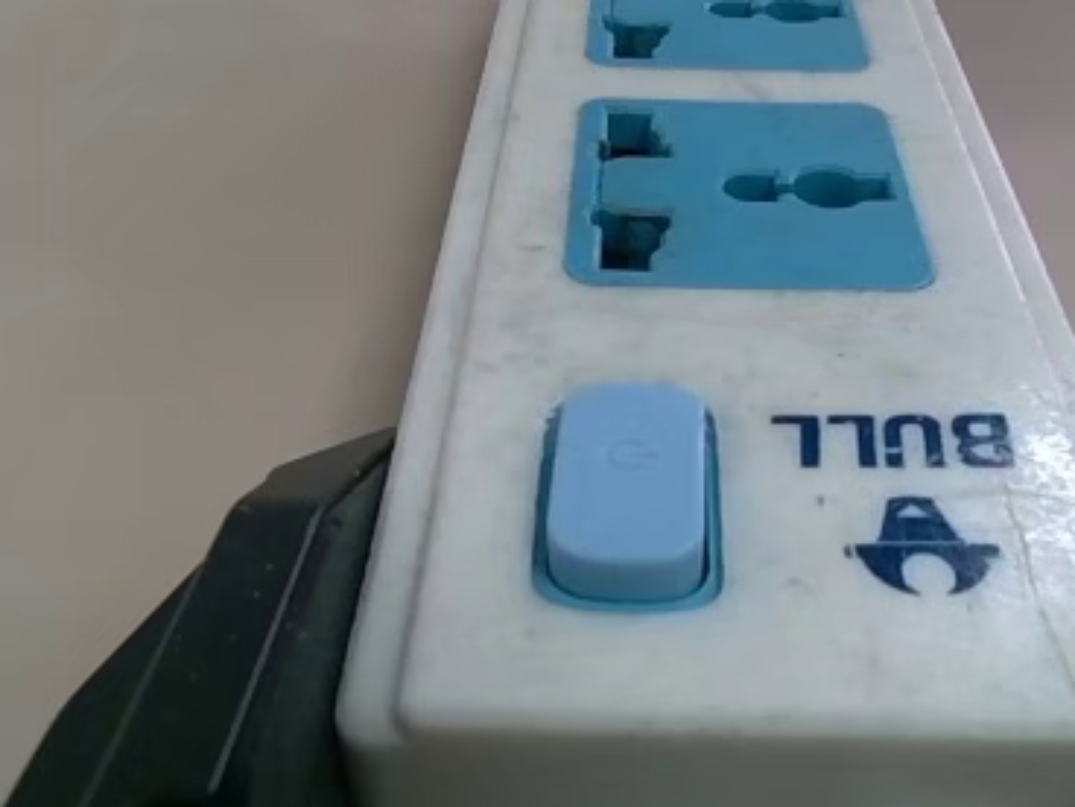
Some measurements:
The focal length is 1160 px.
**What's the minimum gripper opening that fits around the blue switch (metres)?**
approximately 0.011 m

